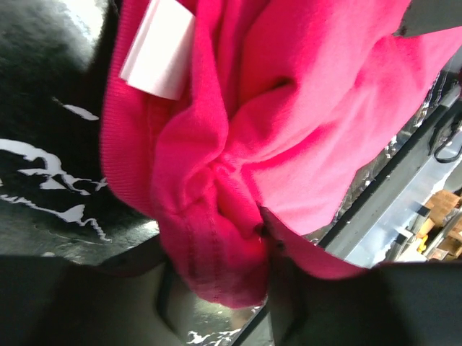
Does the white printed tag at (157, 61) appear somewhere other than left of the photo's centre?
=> No
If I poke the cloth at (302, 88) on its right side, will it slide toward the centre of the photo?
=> Yes
